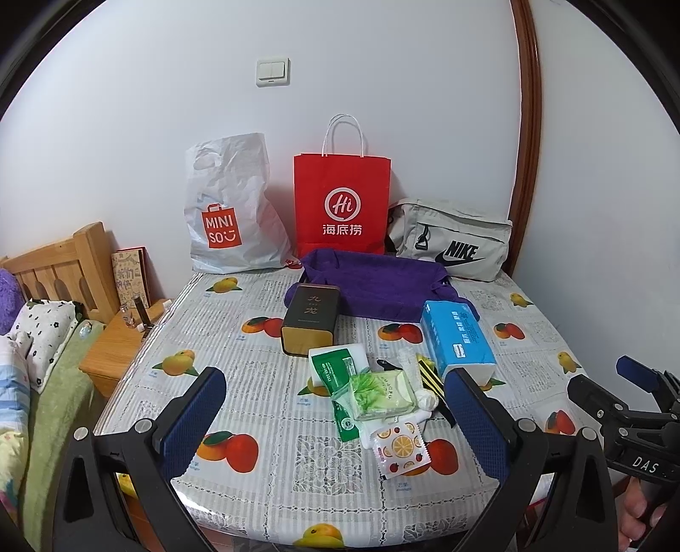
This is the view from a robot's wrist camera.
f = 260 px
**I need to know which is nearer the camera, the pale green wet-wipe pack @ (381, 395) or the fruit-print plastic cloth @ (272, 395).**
The pale green wet-wipe pack is closest.

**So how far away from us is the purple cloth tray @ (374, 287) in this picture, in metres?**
0.587 metres.

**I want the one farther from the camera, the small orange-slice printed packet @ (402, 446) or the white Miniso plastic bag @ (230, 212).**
That would be the white Miniso plastic bag.

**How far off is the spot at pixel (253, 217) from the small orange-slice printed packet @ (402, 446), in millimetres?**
I get 497 millimetres.

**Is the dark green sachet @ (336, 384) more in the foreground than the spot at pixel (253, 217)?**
Yes

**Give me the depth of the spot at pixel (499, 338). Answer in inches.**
It's roughly 17.6 inches from the lens.

